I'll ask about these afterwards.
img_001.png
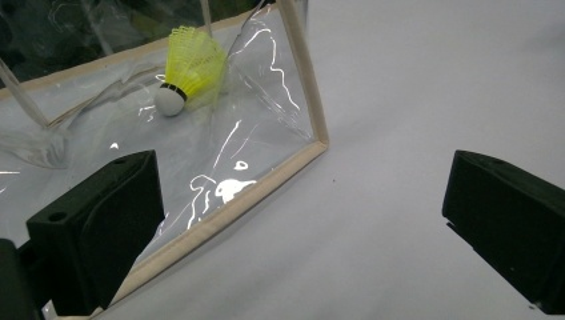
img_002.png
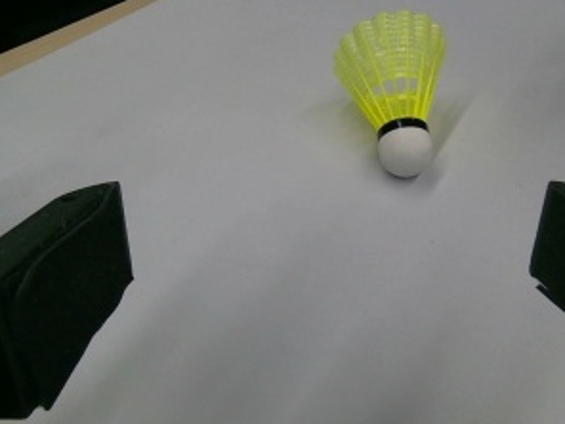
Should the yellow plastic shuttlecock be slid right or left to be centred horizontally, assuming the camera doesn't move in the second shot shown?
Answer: Left
